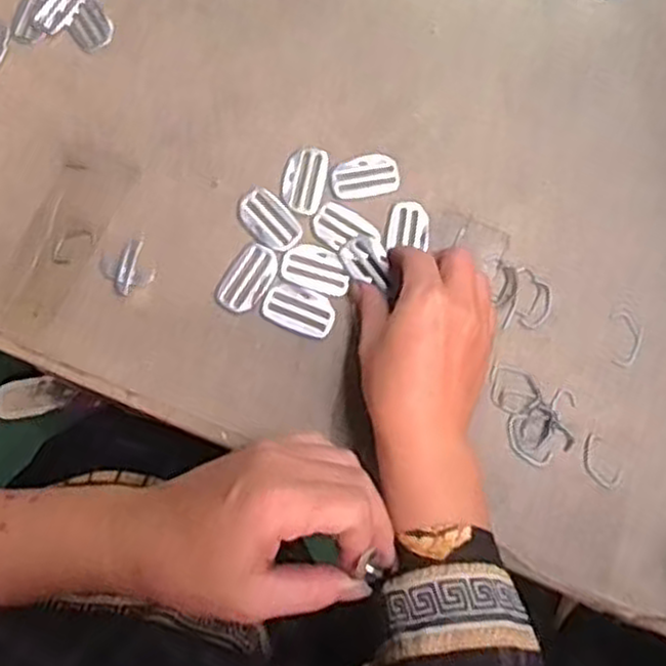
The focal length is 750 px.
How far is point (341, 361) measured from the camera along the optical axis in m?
0.483

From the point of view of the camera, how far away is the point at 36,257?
48.7cm

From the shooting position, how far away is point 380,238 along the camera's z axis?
49.0 cm

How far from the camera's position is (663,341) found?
0.490 meters

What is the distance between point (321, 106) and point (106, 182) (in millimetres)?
154

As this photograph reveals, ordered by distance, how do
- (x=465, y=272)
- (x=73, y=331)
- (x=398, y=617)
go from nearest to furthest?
(x=398, y=617) < (x=465, y=272) < (x=73, y=331)

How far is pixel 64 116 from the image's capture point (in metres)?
0.496

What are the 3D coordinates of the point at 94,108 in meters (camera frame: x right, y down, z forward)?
(-0.164, -0.157, 0.498)

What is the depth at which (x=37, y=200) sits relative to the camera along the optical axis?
1.605ft

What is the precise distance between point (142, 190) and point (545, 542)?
333mm

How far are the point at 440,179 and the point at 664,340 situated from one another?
0.576 feet

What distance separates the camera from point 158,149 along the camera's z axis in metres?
0.495

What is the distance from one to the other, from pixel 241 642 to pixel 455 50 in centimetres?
39.9

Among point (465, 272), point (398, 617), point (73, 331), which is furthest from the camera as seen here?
point (73, 331)

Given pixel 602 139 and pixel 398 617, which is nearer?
pixel 398 617

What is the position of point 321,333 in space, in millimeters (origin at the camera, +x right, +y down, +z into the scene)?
(-7, -5, 486)

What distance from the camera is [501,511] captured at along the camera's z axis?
0.481 meters

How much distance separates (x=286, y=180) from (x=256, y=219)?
1.31 inches

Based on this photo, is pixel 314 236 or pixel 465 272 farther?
pixel 314 236

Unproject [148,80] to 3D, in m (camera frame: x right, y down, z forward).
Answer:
(-0.128, -0.178, 0.499)

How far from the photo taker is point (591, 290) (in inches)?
19.39

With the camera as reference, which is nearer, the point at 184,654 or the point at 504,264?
the point at 184,654

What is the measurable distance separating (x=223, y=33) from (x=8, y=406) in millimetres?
931
